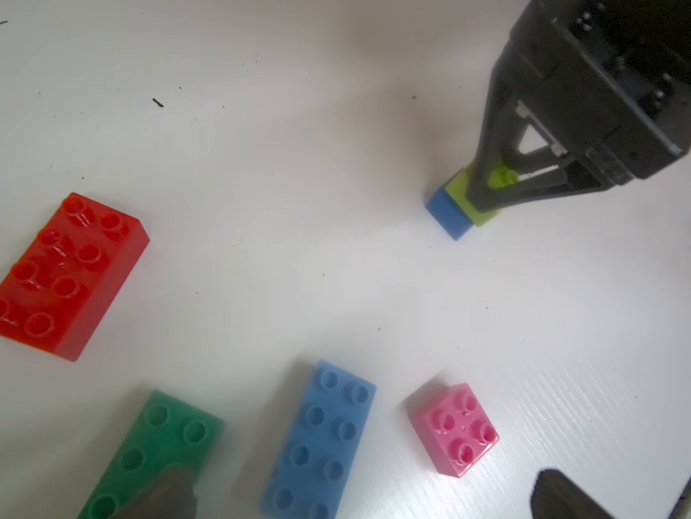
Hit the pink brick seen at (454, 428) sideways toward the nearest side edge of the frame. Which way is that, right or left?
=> Right
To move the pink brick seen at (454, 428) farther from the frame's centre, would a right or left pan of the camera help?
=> Left
